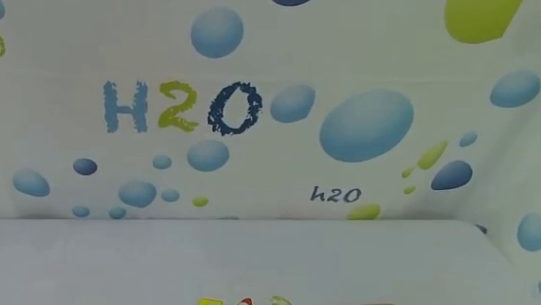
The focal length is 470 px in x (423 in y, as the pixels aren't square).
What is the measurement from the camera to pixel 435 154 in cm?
77.6

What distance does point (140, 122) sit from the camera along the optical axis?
1.909 feet

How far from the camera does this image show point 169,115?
58.9cm

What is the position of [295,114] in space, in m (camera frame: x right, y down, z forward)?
(0.029, -0.053, 0.631)

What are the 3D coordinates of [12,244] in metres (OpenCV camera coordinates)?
(-0.369, 0.144, 0.604)

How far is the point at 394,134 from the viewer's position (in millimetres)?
672

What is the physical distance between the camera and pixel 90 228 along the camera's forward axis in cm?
67.1

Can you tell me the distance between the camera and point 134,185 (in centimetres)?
66.4

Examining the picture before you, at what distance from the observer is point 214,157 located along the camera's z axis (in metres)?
0.655

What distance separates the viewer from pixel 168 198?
2.275ft

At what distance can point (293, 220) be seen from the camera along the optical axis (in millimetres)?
783

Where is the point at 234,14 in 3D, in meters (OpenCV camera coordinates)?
(-0.042, -0.165, 0.526)
